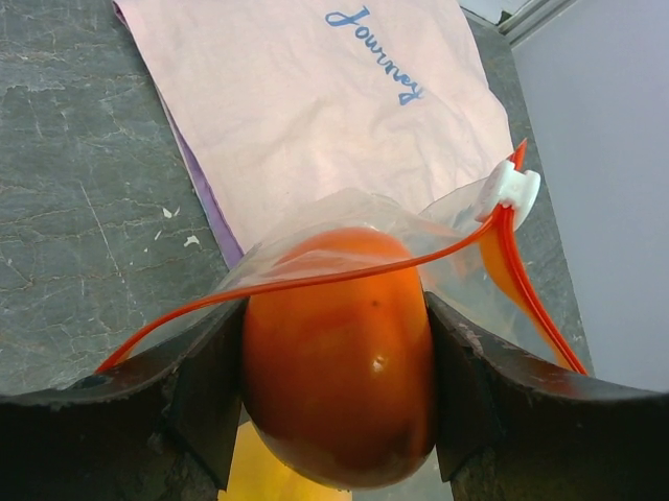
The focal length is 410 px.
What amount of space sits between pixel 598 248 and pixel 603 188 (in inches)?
3.24

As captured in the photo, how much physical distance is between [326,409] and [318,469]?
0.74 inches

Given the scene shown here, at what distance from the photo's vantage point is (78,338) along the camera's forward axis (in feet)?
0.771

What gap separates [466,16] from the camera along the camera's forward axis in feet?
1.996

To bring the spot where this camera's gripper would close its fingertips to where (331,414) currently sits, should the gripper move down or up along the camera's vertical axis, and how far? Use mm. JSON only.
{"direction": "down", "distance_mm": 22}

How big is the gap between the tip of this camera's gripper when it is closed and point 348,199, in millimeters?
220

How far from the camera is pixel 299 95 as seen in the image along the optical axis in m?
0.344

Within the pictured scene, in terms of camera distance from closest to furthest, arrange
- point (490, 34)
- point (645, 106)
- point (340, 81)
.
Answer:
point (340, 81) < point (645, 106) < point (490, 34)

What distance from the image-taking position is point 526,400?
0.065 m

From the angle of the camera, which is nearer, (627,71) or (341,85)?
(341,85)

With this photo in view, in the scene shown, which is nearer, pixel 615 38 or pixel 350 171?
pixel 350 171

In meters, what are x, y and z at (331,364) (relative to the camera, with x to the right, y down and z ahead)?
(-0.002, 0.029, 0.102)

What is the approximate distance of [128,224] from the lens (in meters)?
0.266

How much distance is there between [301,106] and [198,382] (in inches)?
11.56

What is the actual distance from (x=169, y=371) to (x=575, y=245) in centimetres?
61.2

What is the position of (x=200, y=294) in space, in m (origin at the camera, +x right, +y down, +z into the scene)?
(-0.097, 0.031, 0.280)

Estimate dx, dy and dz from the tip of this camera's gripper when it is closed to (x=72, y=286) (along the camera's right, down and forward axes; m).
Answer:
(-0.157, 0.003, 0.091)

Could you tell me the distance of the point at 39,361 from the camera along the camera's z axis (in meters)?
0.223

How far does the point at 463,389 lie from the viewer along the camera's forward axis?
9.7cm

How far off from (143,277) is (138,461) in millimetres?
220

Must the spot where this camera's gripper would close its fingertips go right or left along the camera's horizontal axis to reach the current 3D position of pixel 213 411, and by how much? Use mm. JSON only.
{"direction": "left", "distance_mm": 30}

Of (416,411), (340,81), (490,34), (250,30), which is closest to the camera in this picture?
(416,411)

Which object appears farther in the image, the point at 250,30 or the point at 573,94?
the point at 573,94

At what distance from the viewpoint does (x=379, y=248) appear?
126 mm

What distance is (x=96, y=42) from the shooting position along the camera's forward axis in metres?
0.285

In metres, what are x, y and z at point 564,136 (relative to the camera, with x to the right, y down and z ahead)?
(0.327, -0.166, 0.591)

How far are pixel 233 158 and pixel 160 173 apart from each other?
0.176 feet
